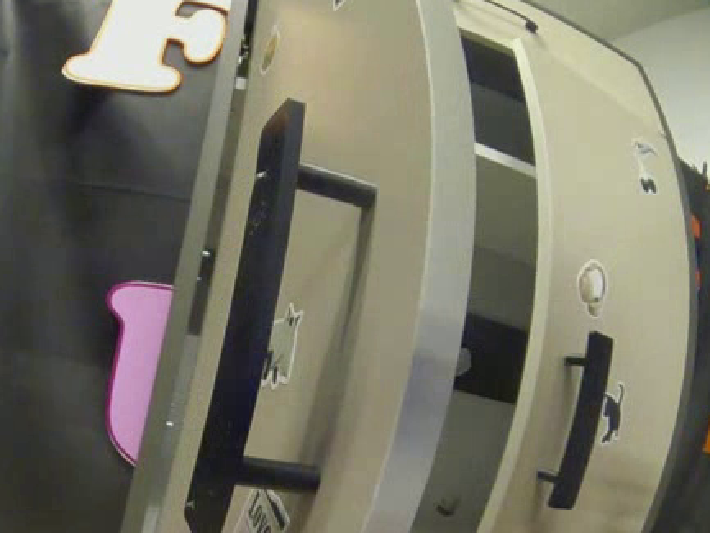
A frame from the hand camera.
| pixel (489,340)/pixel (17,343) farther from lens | pixel (489,340) |
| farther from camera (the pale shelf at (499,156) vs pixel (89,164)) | pixel (89,164) |
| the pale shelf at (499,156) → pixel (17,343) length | 648 mm |
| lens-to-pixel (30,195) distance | 631 mm |
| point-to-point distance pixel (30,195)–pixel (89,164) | 98 mm |
